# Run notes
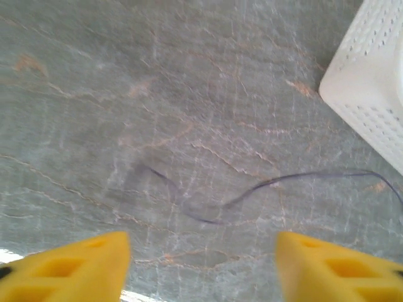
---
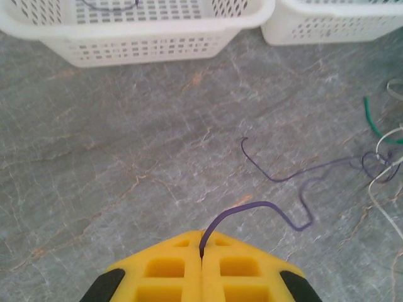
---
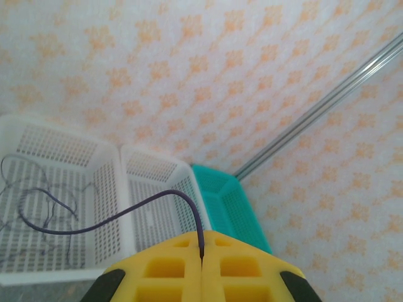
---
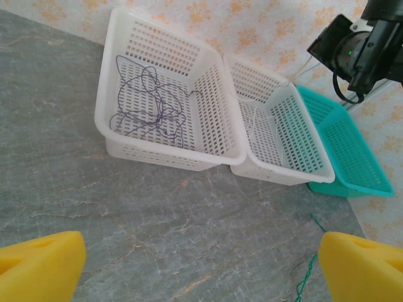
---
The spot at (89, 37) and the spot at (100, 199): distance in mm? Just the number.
391

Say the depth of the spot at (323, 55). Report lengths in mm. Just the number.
397

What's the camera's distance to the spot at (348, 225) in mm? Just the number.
675

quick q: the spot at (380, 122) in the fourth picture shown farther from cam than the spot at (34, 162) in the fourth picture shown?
Yep.

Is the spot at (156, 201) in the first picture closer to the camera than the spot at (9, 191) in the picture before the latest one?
Yep.

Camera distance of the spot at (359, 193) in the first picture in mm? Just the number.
289

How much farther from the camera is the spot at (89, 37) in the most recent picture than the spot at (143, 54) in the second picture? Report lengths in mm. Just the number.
274

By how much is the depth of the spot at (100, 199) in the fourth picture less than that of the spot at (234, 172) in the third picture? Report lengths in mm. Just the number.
654

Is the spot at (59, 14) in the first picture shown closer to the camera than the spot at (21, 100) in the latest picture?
Yep.

